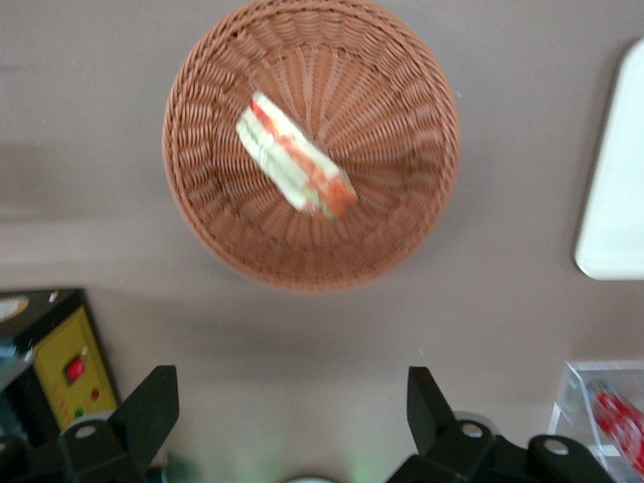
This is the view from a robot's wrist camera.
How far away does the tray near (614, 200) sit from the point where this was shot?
446 millimeters.
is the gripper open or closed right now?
Open, jaws wide apart.
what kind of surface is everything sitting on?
A plain, smooth greyish surface, like a tabletop.
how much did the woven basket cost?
Can't tell from the photo.
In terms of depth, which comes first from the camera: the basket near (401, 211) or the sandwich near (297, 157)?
The sandwich.
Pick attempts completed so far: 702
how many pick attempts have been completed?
702 pick attempts have been completed so far.
